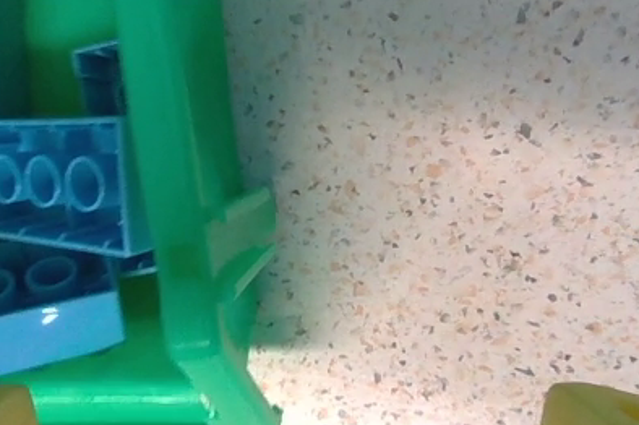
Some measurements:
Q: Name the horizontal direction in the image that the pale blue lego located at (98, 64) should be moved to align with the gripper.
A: right
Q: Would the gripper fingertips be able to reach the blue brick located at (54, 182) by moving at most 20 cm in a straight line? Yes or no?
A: Yes
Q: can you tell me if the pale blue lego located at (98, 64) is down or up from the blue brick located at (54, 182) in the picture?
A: up
